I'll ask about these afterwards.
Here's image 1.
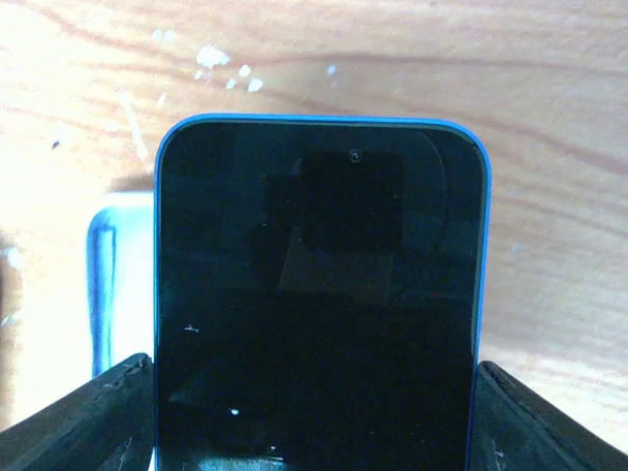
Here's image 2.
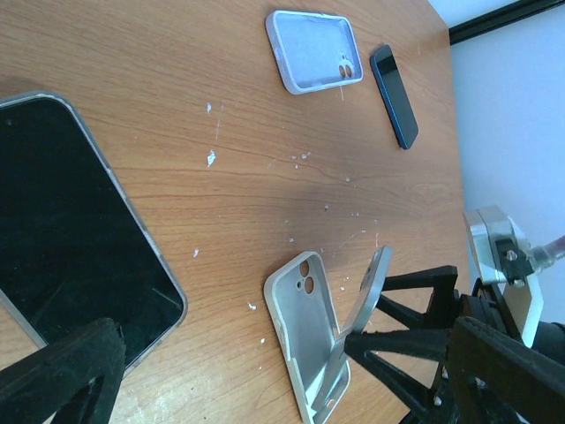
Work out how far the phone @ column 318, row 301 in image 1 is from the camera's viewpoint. About 3.4 inches from the camera.
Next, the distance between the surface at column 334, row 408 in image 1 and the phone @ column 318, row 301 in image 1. ~0.9 inches
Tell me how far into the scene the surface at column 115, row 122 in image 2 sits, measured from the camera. I'd say 8.2 inches.
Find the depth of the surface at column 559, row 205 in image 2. The camera is 27.0 inches from the surface at column 559, row 205 in image 2.
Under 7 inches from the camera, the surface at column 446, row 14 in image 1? yes
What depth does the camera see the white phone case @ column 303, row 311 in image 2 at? Around 12.6 inches.
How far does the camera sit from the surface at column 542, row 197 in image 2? 27.6 inches from the camera.
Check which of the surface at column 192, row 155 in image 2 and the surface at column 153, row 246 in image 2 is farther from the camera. The surface at column 192, row 155 in image 2 lies farther out.
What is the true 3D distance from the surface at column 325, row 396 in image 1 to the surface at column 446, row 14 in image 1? 4.4 inches
